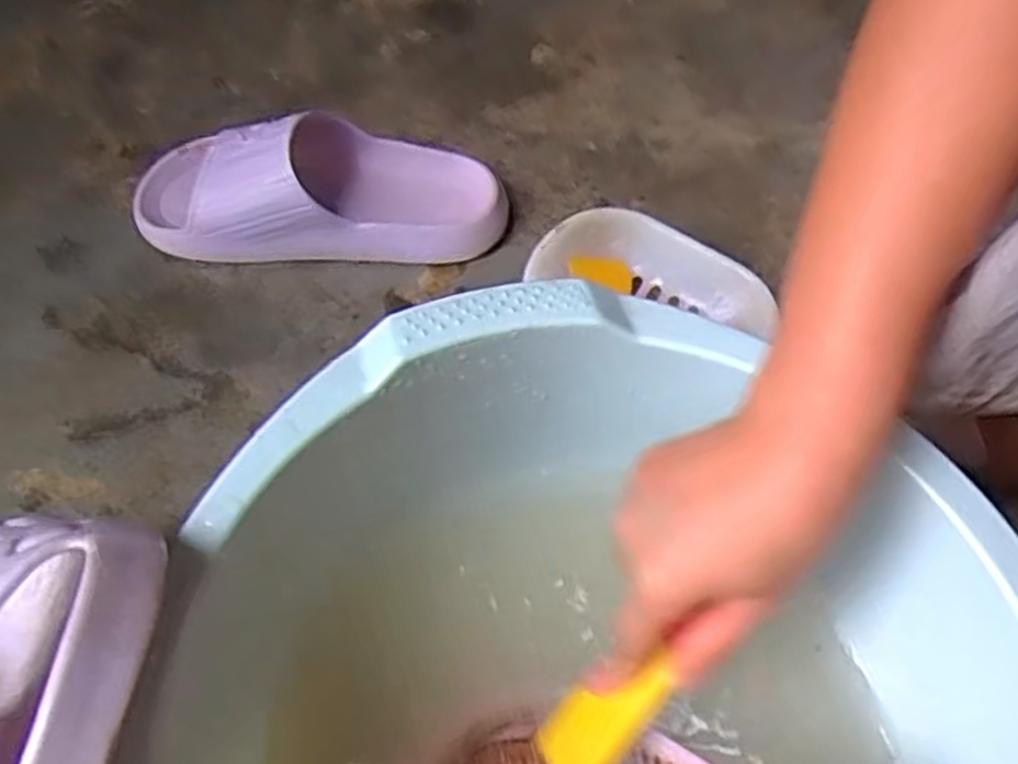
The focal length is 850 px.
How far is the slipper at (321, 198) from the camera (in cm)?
59.9
